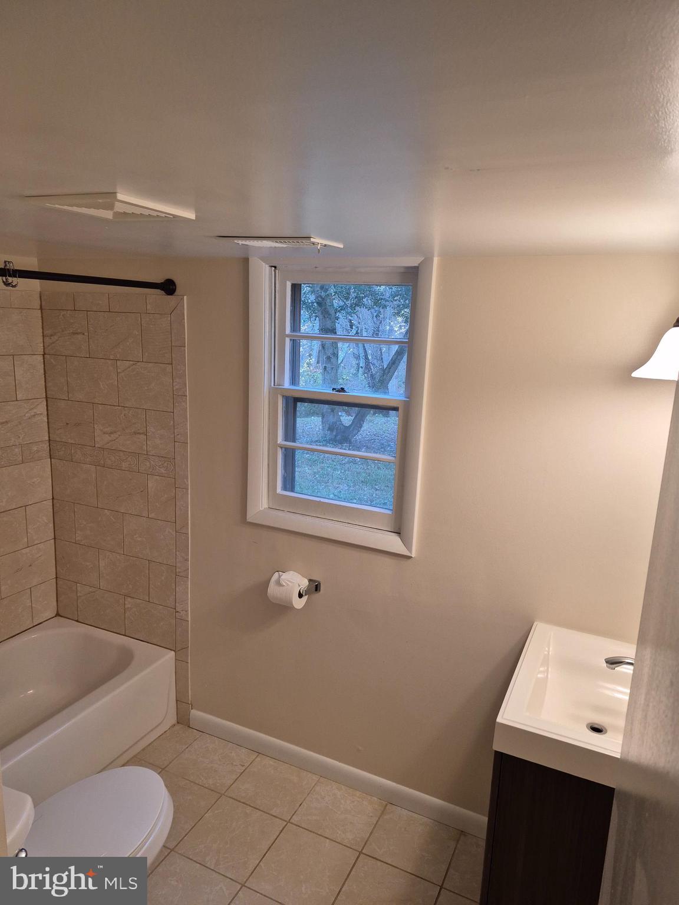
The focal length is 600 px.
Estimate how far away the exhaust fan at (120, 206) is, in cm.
141.3
